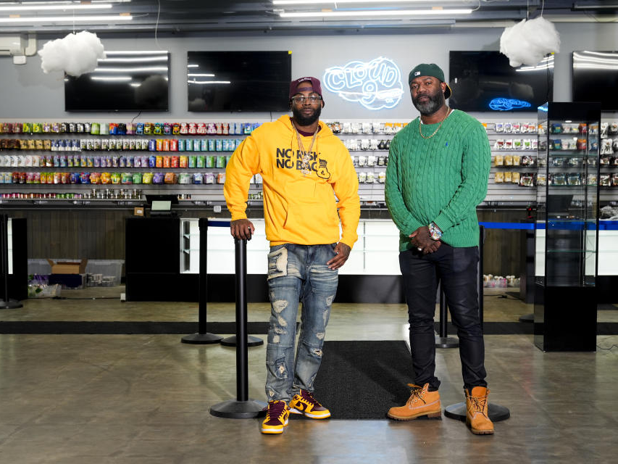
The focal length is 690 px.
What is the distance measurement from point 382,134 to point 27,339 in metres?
6.15

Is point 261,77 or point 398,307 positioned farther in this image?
point 261,77

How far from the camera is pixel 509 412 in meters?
3.52

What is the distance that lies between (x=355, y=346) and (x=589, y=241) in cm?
193

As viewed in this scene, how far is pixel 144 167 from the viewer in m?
10.5

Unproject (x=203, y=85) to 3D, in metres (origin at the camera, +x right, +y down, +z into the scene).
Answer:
(-1.61, -2.22, 10.58)

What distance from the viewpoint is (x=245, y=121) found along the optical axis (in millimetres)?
10544

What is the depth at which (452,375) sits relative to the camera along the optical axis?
4.40 metres

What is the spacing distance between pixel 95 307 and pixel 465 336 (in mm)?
5280

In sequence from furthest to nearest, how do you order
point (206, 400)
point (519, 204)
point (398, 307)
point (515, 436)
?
point (519, 204)
point (398, 307)
point (206, 400)
point (515, 436)

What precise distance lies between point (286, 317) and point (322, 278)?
252 mm

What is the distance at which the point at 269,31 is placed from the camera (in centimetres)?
1061

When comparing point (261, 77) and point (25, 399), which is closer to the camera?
point (25, 399)

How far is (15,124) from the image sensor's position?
10596 millimetres

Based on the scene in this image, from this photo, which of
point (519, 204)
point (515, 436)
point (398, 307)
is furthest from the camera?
point (519, 204)

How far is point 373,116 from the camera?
1055 centimetres

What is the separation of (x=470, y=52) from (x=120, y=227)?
5796 mm

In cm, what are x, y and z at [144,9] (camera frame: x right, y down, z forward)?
(-236, -320, 1002)

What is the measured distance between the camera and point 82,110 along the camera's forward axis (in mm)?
10726

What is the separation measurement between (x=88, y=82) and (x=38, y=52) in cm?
107

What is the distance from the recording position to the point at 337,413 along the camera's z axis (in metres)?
3.53

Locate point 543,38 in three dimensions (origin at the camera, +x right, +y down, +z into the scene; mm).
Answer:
(2812, -2328, 8283)

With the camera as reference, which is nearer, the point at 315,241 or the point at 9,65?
the point at 315,241
